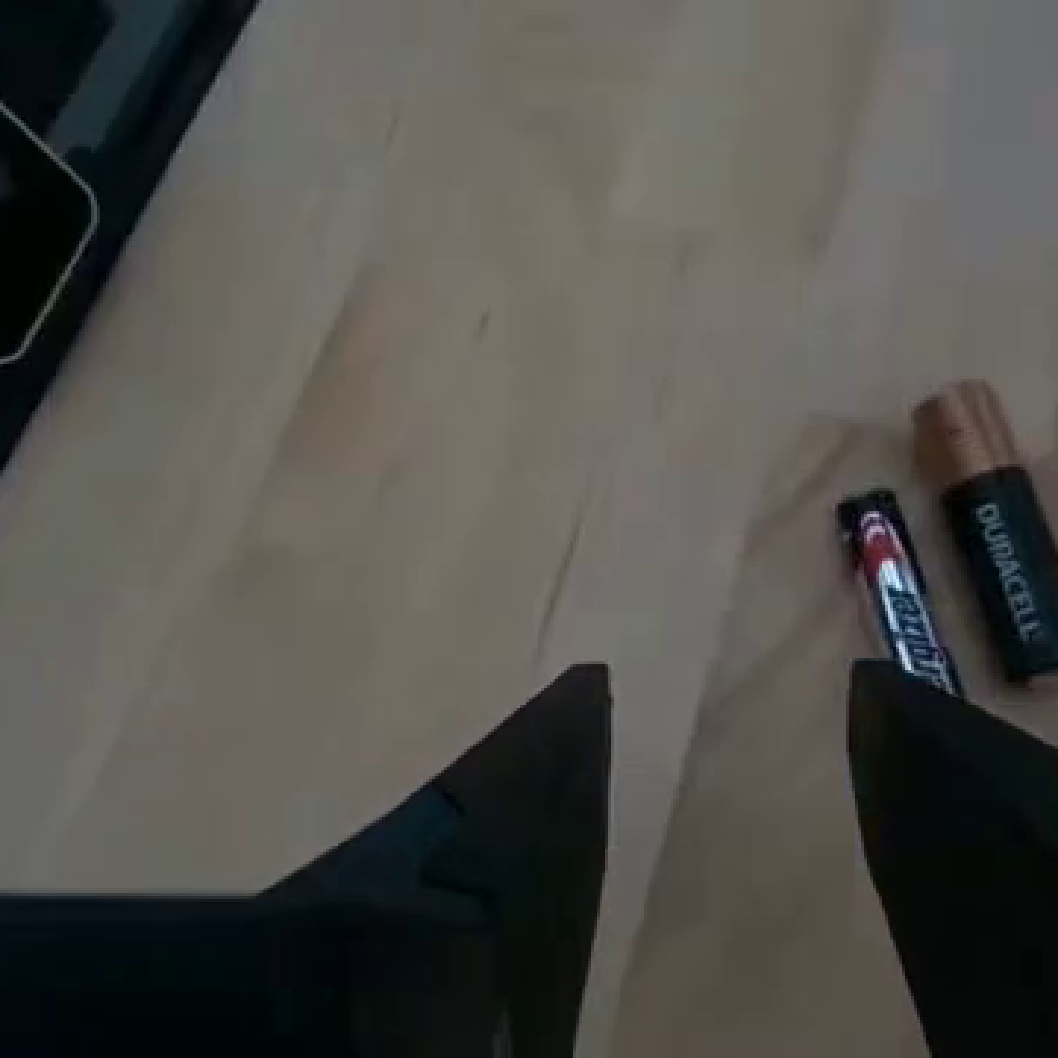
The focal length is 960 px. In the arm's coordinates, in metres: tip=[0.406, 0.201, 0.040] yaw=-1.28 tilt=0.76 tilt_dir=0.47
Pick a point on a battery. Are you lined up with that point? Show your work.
Battery: at (1021, 589)
Going straight down, the gripper lands at: (742, 758)
Error right in the picture ~ 0.043 m
Error up in the picture ~ 0.023 m
Picture right, in the arm's axes = (cos(yaw), sin(yaw)) = (cos(-1.28), sin(-1.28)) = (0.287, -0.958)
Picture up, in the arm's axes = (-sin(yaw), cos(yaw)) = (0.958, 0.287)
Move = error right * picture right + error up * picture up = 0.043 * (0.287, -0.958) + 0.023 * (0.958, 0.287) = (0.034, -0.035) m
New position = tip + move = (0.406, 0.201) + (0.034, -0.035) = (0.440, 0.166) m
Distance to move = sqrt(0.034**2 + (-0.035)**2) = 0.049 m
Lined up (within 0.02 m)? 0.049 >= 0.02, so no
